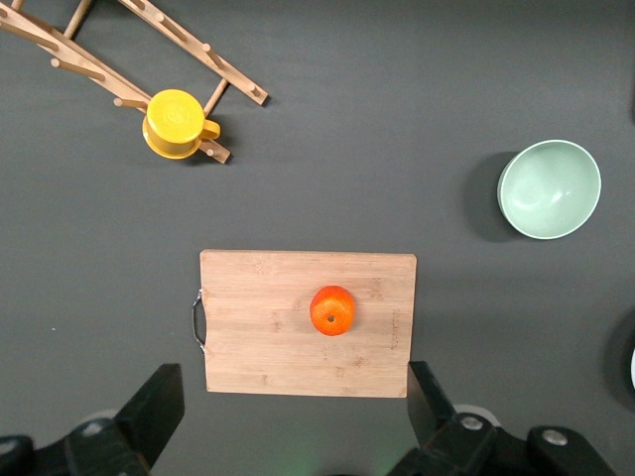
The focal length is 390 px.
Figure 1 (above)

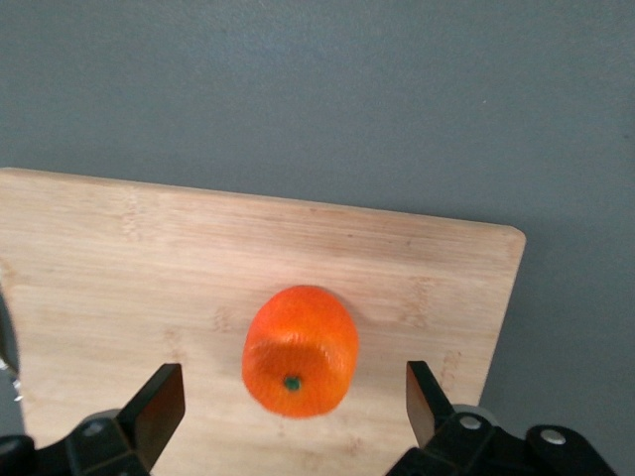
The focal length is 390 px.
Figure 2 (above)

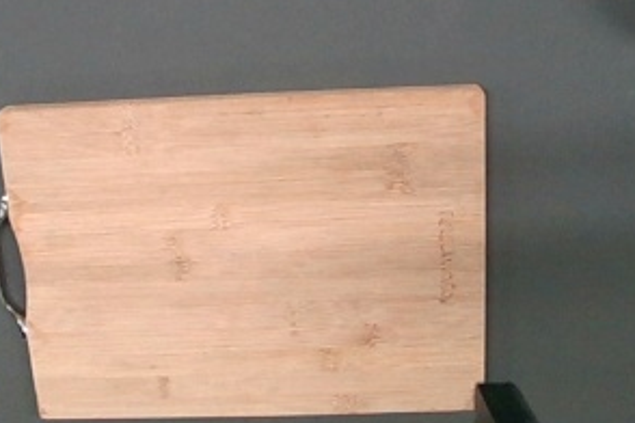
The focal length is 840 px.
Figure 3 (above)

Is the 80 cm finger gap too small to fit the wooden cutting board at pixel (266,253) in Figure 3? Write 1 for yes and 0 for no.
0
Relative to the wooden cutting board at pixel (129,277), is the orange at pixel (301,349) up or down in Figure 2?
Down.
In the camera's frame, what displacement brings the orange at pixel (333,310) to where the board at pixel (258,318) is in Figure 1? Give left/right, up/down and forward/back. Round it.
Left 12 cm, then down 2 cm, then forward 7 cm.
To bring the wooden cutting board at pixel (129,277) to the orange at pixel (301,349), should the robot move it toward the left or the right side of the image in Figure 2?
Right.
